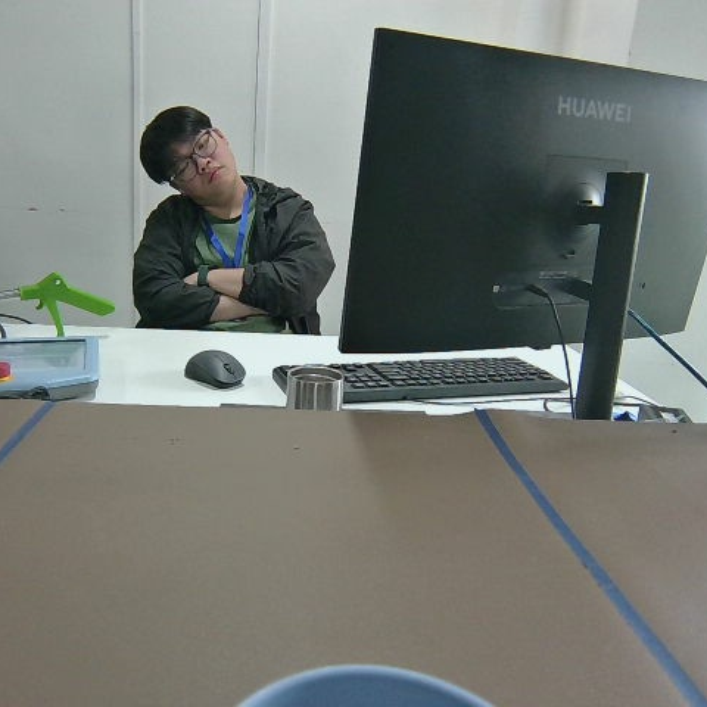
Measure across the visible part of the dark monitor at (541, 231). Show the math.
Actual span ≈ 31.2 cm
Edge pixels: (527, 346), (563, 58)
Span in the image = sqrt((563 - 527)^2 + (346 - 58)^2) = 290 px
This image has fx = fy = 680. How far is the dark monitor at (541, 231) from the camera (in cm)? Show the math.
Depth = focal length * actual span / span in the image = 680 * 31.2 / 290 = 73.2 cm
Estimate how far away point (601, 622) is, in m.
0.36
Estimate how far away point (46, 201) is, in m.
2.43
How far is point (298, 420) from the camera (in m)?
0.62
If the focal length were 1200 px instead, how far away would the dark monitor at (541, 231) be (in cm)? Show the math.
Depth = focal length * actual span / span in the image = 1200 * 31.2 / 290 = 129.1 cm
